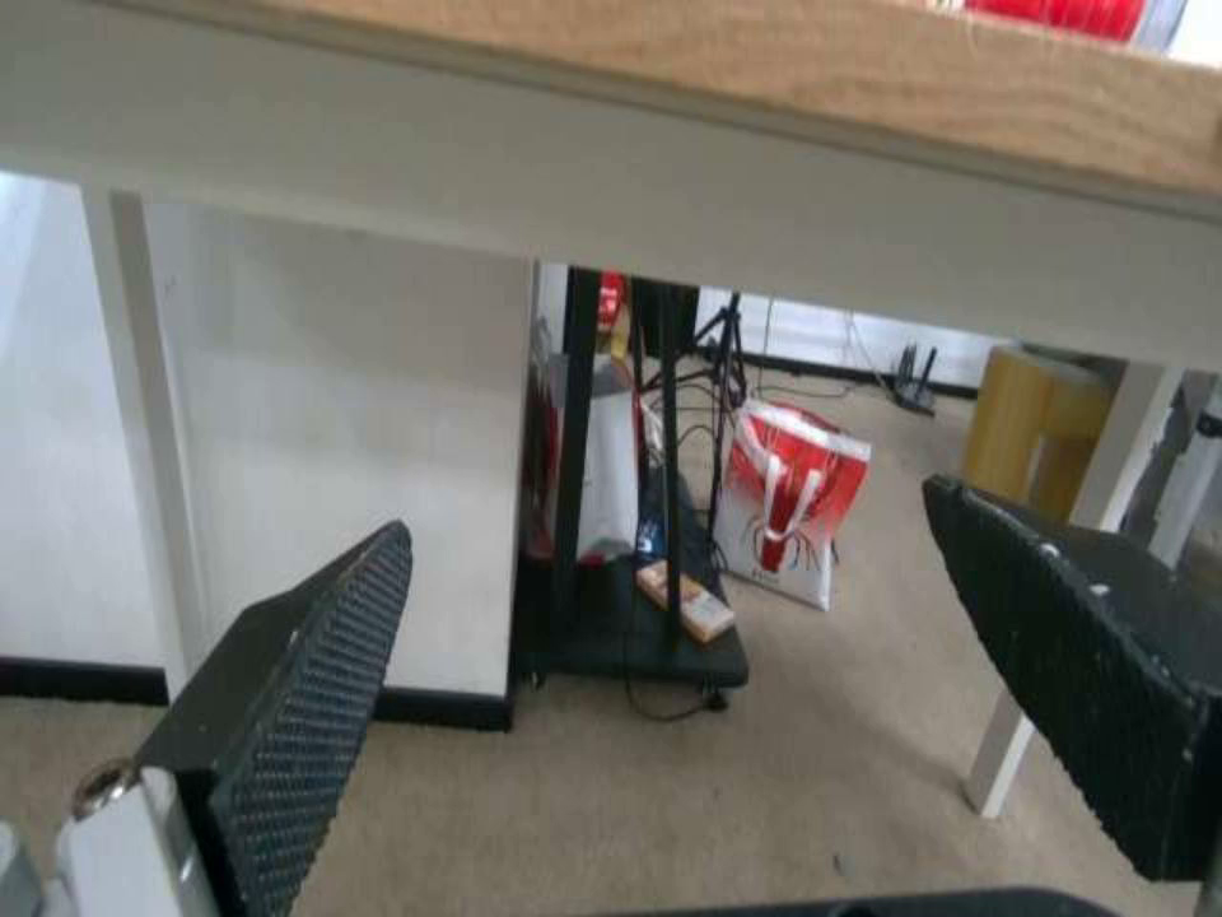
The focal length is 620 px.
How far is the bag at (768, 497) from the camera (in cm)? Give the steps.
Actual size ≈ 27.3 cm
Edge pixels: (720, 484), (843, 517)
Size in the image = sqrt((843 - 720)^2 + (517 - 484)^2) = 127 px
Depth = focal length * actual size / size in the image = 620 * 27.3 / 127 = 133.3 cm
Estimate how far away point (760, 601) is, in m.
1.417
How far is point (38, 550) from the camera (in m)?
0.854
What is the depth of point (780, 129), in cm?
14.7
